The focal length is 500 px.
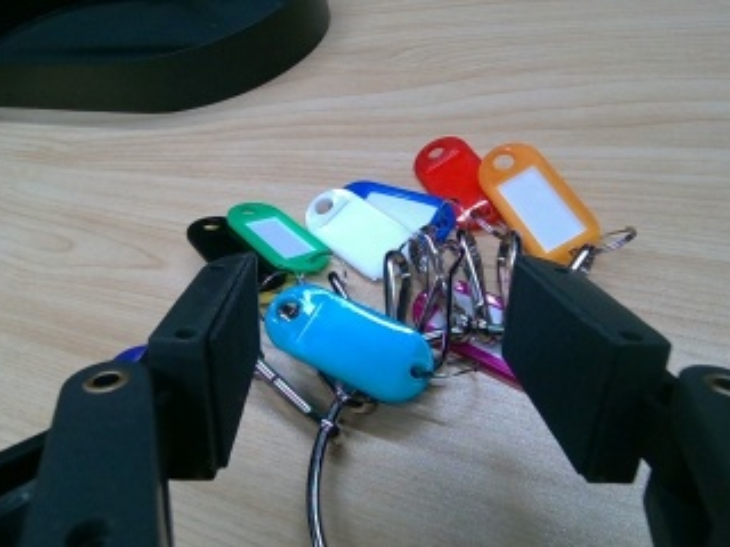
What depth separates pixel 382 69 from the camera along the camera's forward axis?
0.25 metres

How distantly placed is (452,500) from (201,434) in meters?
0.07

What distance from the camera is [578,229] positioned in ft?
0.51

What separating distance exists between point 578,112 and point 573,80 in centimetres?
2.4

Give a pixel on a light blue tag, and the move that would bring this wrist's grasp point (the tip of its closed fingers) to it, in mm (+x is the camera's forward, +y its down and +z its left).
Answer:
[350, 343], offset (19, 12, 7)

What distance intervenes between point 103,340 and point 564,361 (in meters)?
0.15

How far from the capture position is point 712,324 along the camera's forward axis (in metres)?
0.14

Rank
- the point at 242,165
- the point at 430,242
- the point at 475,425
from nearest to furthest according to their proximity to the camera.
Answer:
the point at 475,425
the point at 430,242
the point at 242,165

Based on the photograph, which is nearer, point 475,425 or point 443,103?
point 475,425

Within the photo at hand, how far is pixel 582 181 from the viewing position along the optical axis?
0.585 feet

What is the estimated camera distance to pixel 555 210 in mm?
160

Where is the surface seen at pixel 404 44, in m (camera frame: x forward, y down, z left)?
(0.262, -0.121, -0.021)

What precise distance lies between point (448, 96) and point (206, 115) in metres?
0.12

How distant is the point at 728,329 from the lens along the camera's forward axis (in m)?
0.14

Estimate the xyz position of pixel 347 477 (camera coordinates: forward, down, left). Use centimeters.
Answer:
(12.6, 5.2, 0.5)

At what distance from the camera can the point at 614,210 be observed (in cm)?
16.8

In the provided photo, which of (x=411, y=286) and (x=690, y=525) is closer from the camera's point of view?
(x=690, y=525)

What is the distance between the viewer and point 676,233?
0.16 metres
